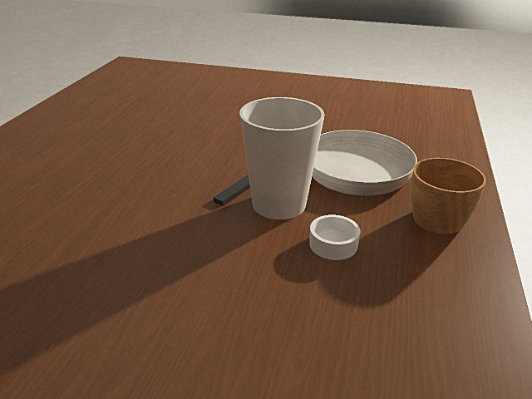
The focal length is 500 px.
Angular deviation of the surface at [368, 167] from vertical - 90°
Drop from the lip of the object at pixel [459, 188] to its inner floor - 4.9 cm
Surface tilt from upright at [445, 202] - 4°
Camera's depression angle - 33°
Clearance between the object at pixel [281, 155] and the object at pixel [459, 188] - 9.8 cm
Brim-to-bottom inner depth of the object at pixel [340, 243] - 1.4 cm
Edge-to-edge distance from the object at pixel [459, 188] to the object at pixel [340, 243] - 6.8 cm
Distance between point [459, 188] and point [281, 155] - 19.9 cm
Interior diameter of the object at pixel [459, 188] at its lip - 6.5 cm
